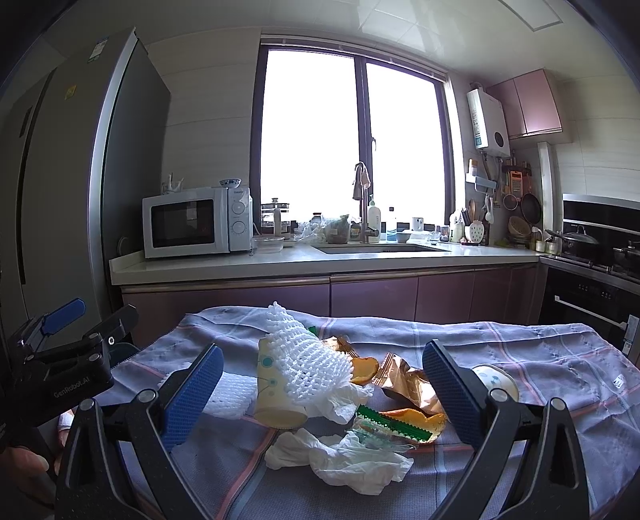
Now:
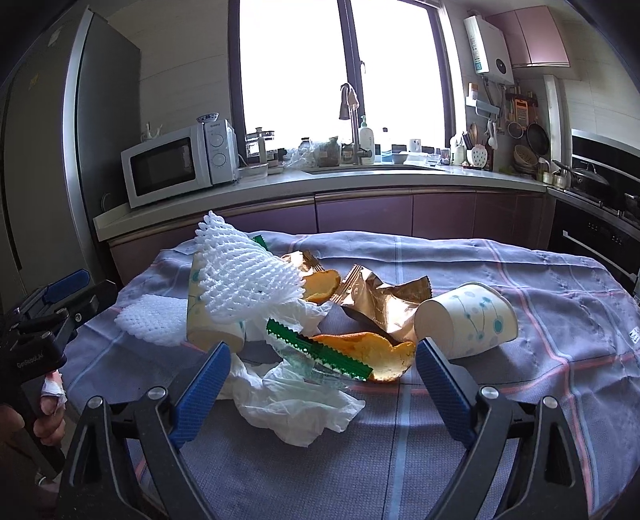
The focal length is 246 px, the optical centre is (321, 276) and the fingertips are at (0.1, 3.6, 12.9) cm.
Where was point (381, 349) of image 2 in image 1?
[417, 421]
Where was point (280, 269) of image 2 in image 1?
[338, 358]
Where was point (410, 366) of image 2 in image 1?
[442, 431]
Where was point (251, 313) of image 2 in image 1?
[321, 396]
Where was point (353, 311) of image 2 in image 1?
[392, 391]
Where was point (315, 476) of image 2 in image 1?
[384, 515]
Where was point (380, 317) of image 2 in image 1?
[413, 396]
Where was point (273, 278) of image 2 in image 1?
[335, 367]
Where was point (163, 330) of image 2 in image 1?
[222, 403]
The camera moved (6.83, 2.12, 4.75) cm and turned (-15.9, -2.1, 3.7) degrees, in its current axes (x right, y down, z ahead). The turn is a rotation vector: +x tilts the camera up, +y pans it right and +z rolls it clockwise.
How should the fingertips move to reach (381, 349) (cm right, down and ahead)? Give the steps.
Same point in image 1: (417, 421)
Lens distortion: too large to triangulate
Estimated depth ~ 19.3 cm
Right of the camera ~ 4.9 cm
Down from the camera ~ 6.0 cm
Offset = (right, down, depth) - fingertips = (4.9, 6.0, 19.3) - (0.1, 3.6, 12.9) = (4.8, 2.4, 6.4) cm
Would the fingertips close on that exact spot? no
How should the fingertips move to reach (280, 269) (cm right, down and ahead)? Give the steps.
Same point in image 1: (338, 358)
Lens distortion: small
Corrected for the turn = (338, 358) rotated by (15.9, 2.1, -3.7) degrees = (349, 286)
Disparity in x = 349 - 280 = 69 px
Pixels from centre = 349 - 321 = 28 px
Depth = (focal length * move right - pixels from centre * move ahead) / disparity = (246 * 6.83 - 28 * 4.75) / 69 = (1680.18 - 133) / 69 = 1547.18 / 69 = 22.4 cm
Right of the camera = (x - centre x) * depth / focal length = (280 - 321) * 22.4 / 246 = -3.7 cm
Down from the camera = (y - centre y) * depth / focal length = (269 - 276) * 22.4 / 246 = -0.6 cm
Offset = (right, down, depth) - fingertips = (-3.7, -0.6, 22.4) - (0.1, 3.6, 12.9) = (-3.8, -4.2, 9.5) cm
Would the fingertips close on that exact spot? no
